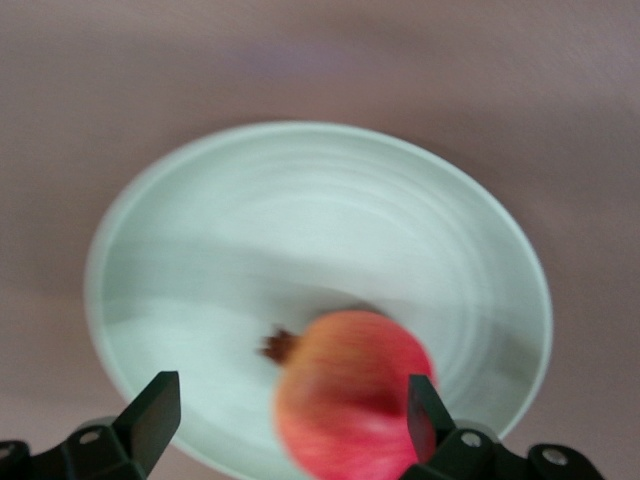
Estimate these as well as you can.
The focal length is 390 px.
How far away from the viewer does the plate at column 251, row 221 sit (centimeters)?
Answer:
19.2 centimeters
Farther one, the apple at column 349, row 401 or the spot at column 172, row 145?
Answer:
the spot at column 172, row 145
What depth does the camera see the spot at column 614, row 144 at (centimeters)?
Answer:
16.5 centimeters
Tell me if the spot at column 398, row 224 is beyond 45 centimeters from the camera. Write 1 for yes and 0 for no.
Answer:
0
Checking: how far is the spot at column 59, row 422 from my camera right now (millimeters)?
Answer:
277 millimeters
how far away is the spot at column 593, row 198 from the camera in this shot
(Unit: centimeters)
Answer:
17.4 centimeters
